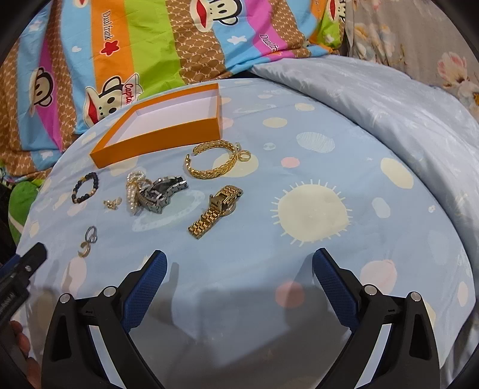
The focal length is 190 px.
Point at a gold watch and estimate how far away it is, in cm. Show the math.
Location: (215, 206)
Opposite edges: (188, 230), (240, 188)
Size in pixels = sqrt((240 - 188)^2 + (230 - 188)^2) = 67 px
Physical size: about 5.7 cm
Depth = focal length * physical size / size in pixels = 190 * 5.7 / 67 = 16.2 cm
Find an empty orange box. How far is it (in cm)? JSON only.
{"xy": [161, 136], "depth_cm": 21.6}
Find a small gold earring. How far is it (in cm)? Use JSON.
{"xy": [112, 203], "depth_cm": 17.9}
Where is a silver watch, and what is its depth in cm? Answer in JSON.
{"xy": [163, 191], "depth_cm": 16.9}
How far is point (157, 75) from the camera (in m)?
0.43
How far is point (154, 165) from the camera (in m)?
0.21
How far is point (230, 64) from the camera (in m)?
0.46
